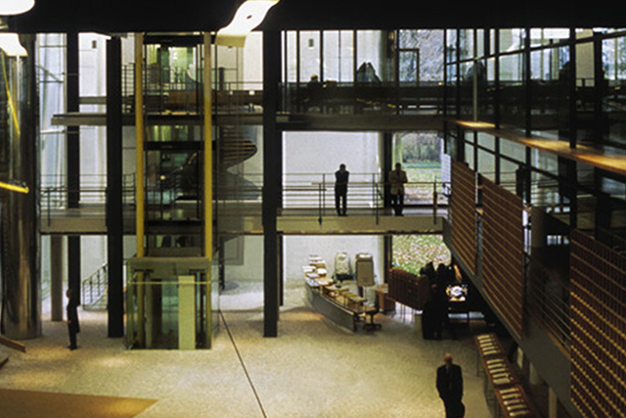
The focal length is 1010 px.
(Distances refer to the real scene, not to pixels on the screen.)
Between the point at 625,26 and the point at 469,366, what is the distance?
393 inches

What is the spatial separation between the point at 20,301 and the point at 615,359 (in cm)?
1563

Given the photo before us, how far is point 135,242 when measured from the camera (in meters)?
24.3

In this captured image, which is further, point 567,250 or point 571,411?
point 567,250

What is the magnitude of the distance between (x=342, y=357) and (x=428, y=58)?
31.0ft

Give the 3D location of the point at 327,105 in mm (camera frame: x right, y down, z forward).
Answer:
(338, -2478, 24337)

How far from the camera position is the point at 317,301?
24.3 metres

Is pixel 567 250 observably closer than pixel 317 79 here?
Yes

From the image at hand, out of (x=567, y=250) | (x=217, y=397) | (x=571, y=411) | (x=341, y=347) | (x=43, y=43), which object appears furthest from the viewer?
(x=43, y=43)

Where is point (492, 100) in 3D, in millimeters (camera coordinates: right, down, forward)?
(3021, -1827, 17227)

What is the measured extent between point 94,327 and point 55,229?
94.7 inches

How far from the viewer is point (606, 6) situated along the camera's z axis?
11.0 m

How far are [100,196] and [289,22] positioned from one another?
12.2 m

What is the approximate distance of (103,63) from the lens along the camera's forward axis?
2636 cm

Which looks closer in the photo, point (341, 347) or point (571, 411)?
point (571, 411)

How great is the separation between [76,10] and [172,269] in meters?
7.14

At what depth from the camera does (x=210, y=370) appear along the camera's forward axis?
61.4 ft

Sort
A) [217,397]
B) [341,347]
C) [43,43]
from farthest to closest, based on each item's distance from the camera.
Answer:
[43,43], [341,347], [217,397]

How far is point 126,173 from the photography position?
24.6 meters

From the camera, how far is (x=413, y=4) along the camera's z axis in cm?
1536

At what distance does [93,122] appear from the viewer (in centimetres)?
2273

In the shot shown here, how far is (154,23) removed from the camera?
15.0 metres

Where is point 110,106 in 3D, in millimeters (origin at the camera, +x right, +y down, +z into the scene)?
(-4330, -2192, 21583)
